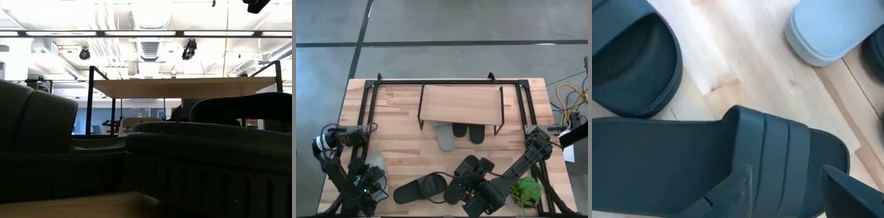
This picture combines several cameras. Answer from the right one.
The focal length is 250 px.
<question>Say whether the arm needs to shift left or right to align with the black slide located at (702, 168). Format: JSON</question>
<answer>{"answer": "left"}</answer>
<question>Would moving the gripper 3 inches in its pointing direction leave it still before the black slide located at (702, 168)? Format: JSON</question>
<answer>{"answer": true}</answer>
